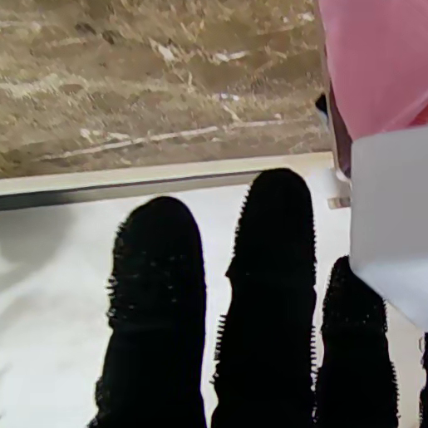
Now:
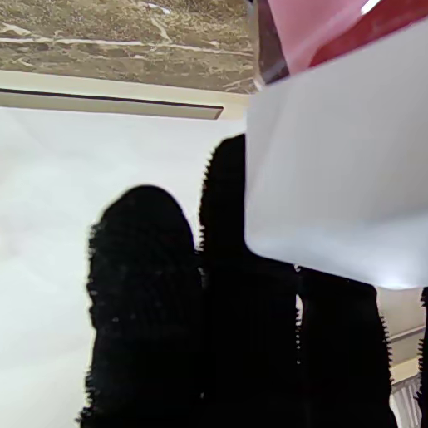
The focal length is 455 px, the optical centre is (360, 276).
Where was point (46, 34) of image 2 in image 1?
[141, 135]
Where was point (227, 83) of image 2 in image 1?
[291, 147]
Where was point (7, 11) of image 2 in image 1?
[111, 122]
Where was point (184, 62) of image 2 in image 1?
[253, 136]
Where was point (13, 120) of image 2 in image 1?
[118, 210]
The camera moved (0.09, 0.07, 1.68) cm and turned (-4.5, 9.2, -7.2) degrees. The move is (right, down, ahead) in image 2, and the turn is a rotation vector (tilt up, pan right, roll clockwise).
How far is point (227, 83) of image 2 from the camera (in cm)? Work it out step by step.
Match in image 1: (291, 147)
Lens distortion: small
With the camera's turn undone = (291, 147) rotated by (4.5, -9.2, 7.2) degrees = (231, 89)
Parallax in y = 89 - 83 = 6 px, too small to triangulate
Estimated depth ≈ 52.7 cm
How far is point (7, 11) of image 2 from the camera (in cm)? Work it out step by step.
Match in image 1: (111, 122)
Lens distortion: too large to triangulate
Estimated depth ≈ 34.0 cm
